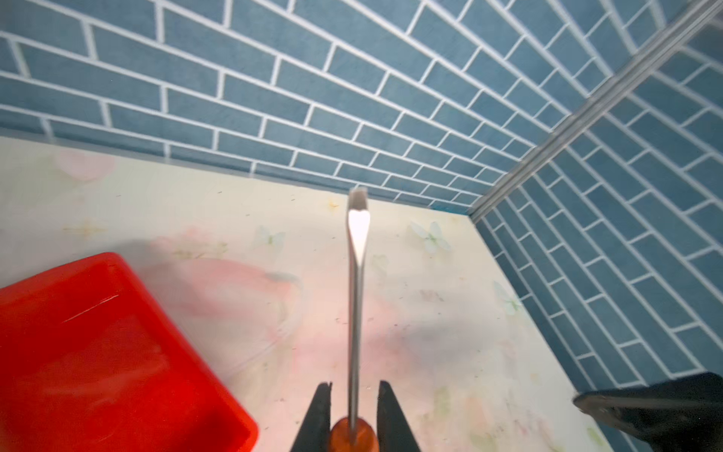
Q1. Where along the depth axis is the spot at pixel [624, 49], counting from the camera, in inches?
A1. 18.6 inches.

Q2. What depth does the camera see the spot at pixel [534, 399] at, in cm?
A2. 45.8 centimeters.

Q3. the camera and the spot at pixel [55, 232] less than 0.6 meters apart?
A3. Yes.

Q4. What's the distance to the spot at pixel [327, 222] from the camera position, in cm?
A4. 44.7 centimeters.

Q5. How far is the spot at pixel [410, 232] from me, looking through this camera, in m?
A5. 0.559 meters.

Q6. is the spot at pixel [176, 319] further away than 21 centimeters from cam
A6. Yes.

